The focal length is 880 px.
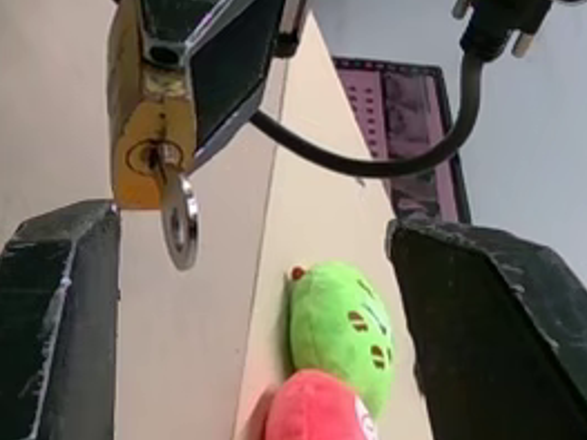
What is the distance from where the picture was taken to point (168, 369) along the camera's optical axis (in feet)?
1.113

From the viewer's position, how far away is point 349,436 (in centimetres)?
38.5

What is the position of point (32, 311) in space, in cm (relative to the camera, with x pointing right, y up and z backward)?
(-2.1, -0.8, -7.1)

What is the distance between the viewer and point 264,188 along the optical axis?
496mm

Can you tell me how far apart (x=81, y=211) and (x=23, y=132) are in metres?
0.194

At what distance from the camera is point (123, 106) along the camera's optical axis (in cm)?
10.9

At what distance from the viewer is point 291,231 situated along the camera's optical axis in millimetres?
519

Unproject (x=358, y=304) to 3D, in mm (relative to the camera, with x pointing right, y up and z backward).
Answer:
(33, -43, -460)

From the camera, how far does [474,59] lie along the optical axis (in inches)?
8.85

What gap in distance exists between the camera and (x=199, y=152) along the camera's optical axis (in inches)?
4.91

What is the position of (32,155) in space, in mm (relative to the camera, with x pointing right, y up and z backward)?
(-87, 22, -288)

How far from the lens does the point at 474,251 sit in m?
0.087

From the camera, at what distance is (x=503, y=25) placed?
0.699 feet
